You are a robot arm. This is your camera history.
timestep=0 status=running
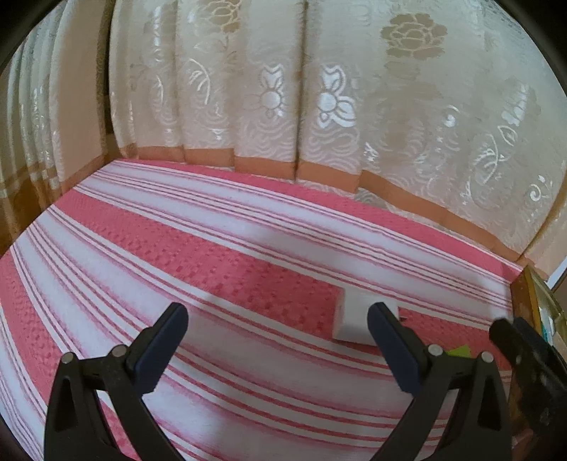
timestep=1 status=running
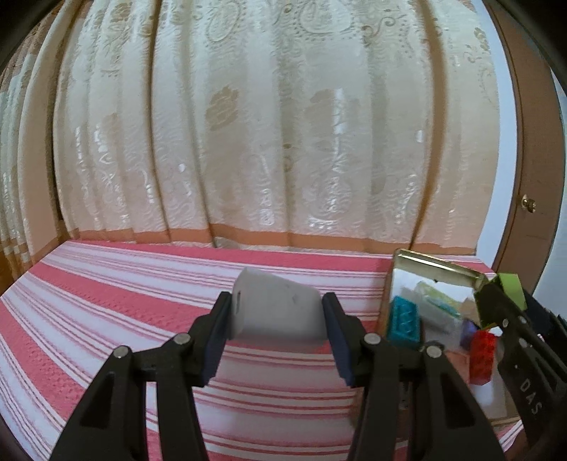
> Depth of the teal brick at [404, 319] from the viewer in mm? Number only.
187
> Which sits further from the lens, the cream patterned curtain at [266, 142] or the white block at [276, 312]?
cream patterned curtain
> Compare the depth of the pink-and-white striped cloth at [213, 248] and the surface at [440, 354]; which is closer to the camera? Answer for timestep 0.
surface at [440, 354]
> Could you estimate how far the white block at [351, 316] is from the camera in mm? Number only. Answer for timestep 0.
136
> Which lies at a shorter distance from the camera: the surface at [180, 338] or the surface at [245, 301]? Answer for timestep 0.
surface at [180, 338]
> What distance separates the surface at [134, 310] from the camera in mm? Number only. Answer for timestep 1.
239
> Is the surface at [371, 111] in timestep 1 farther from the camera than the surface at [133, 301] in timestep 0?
Yes.
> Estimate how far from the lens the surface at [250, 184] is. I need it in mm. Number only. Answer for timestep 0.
294
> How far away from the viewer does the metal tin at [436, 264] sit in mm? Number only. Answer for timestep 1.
302
